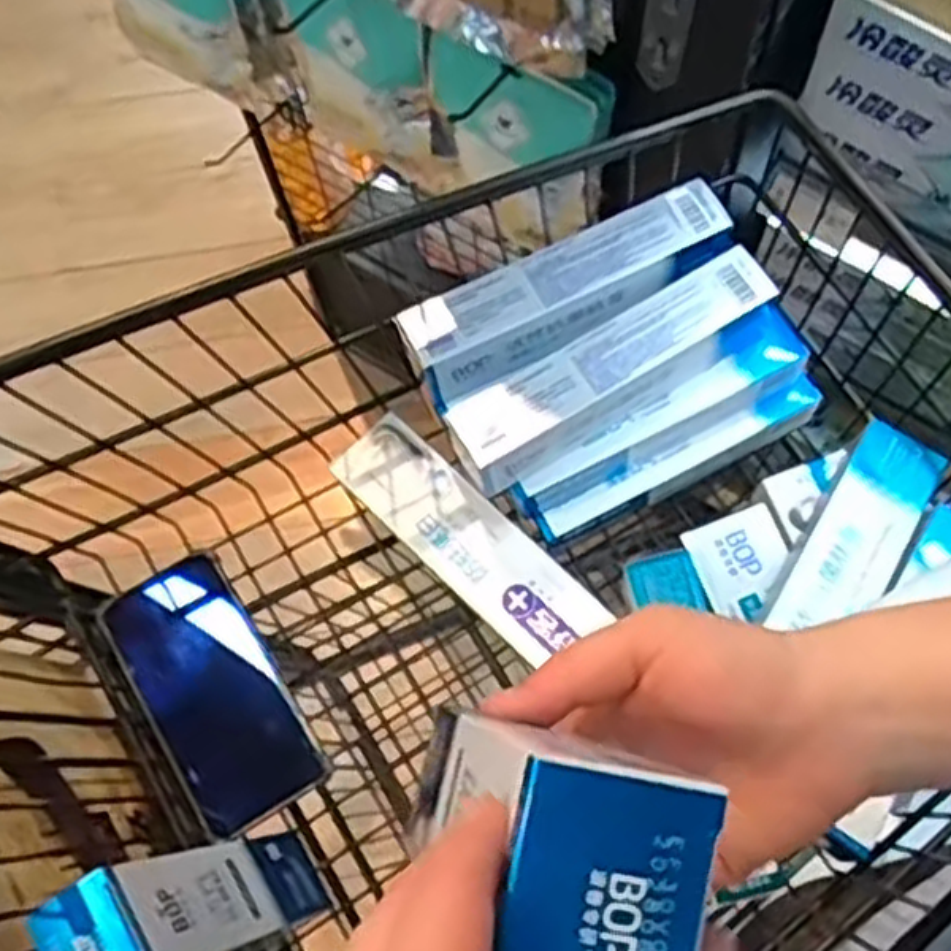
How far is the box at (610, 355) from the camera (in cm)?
58.1
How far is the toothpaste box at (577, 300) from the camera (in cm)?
59.5
